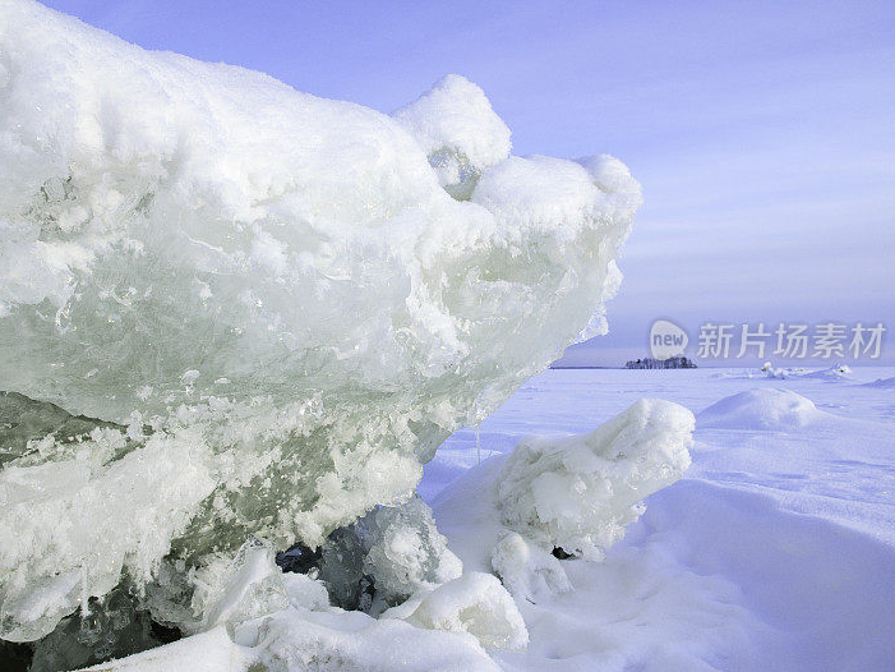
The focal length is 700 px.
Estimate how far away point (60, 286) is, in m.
0.88
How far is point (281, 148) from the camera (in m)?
1.01
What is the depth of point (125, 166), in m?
0.90
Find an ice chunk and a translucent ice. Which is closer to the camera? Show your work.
Ice chunk: at (594, 478), depth ≈ 156.2 cm
Translucent ice: at (387, 557), depth ≈ 137.8 cm
Depths: 137.8 < 156.2
Closer to the camera: translucent ice
